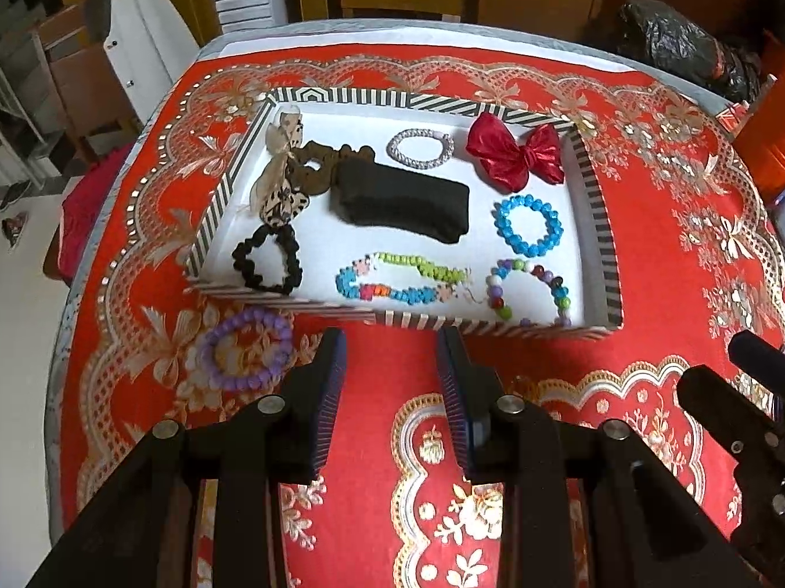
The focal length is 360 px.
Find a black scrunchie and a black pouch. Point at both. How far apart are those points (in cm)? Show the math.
Black scrunchie: at (284, 234), depth ≈ 27.4 cm
Black pouch: at (368, 192), depth ≈ 26.8 cm
Difference in the image plane ≈ 7.4 cm
Depth difference = 27.4 − 26.8 = 0.6 cm
Total distance = √(difference in the image plane² + depth difference²) = √(7.4² + 0.6²) = 7.4 cm
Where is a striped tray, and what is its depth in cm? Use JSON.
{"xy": [594, 231], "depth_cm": 28.2}
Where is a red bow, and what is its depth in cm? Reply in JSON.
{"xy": [507, 163], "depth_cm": 31.7}
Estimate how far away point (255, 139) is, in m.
0.321
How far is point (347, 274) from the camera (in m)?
0.269
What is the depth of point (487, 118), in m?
0.314
